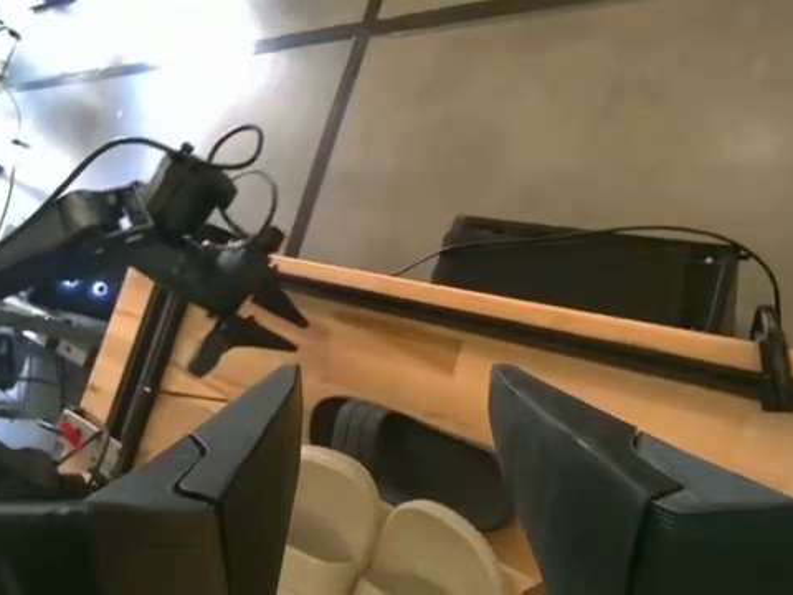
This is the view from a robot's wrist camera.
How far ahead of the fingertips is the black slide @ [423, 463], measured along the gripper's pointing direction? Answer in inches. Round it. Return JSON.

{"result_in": 13}

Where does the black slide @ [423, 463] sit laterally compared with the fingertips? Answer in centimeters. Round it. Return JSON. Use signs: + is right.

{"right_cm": 5}

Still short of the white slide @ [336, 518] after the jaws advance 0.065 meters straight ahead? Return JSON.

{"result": true}

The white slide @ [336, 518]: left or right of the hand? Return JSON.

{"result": "left"}

